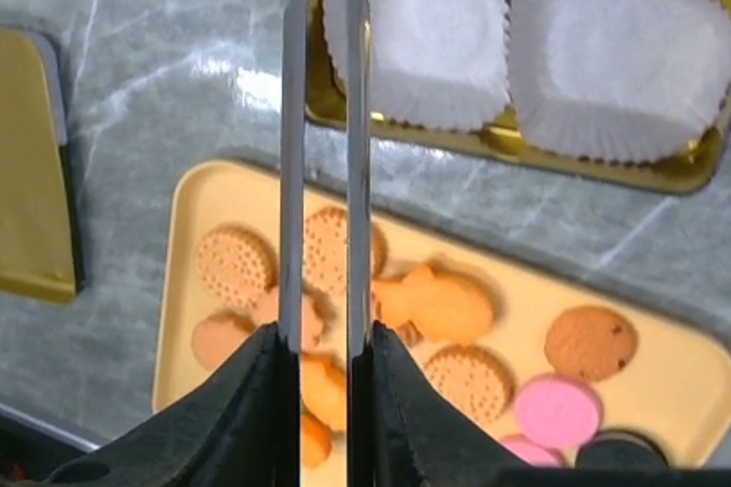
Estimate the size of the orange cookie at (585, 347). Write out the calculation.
Actual size ≈ 4.2 cm
Edges: (561, 372), (618, 315)
Size in the image = sqrt((618 - 561)^2 + (372 - 315)^2) = 81 px
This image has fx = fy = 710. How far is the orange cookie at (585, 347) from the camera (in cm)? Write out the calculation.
Distance = focal length * actual size / size in the image = 710 * 4.2 / 81 = 36.8 cm
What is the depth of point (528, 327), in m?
0.363
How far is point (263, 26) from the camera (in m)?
0.346
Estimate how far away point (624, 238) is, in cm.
33.0
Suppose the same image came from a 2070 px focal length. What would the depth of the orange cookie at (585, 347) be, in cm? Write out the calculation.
Distance = focal length * actual size / size in the image = 2070 * 4.2 / 81 = 107.3 cm
